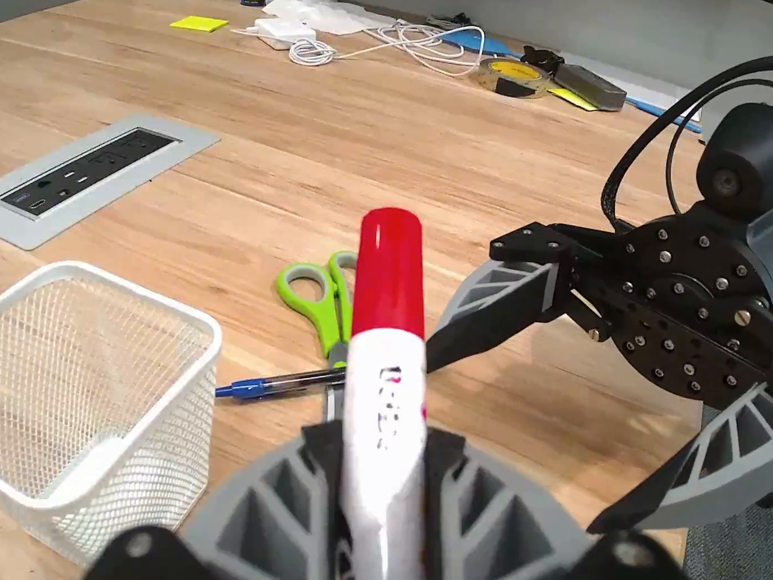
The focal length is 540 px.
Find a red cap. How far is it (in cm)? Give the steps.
Position in the image: (388, 300)
Opposite edges: (356, 270), (422, 272)
Size in the image = √((422 − 356)² + (272 − 270)²) = 66 px
Actual size ≈ 1.6 cm
Distance = focal length × actual size ÷ size in the image = 540 × 1.6 ÷ 66 = 13.1 cm
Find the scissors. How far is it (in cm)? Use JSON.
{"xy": [328, 311], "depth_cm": 37.7}
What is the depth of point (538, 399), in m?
0.355
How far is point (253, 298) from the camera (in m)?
0.393
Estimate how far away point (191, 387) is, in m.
0.198
